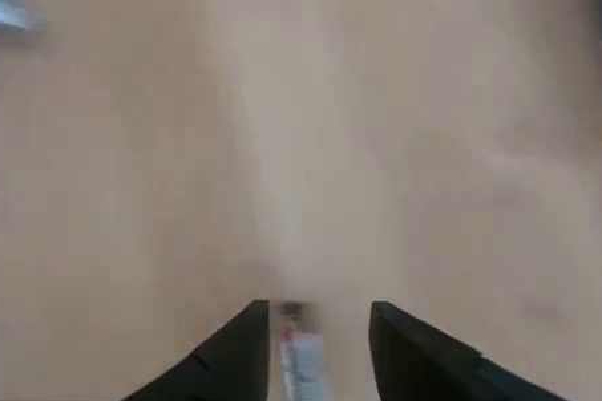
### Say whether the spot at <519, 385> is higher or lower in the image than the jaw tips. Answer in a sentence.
The spot at <519, 385> is lower in the image.

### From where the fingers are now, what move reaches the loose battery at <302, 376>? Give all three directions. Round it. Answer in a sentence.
Travel 0 cm to the left, 5 cm down and 4 cm forward.

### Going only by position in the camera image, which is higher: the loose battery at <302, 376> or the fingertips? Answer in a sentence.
In the camera image, the fingertips appear higher than the loose battery at <302, 376>.

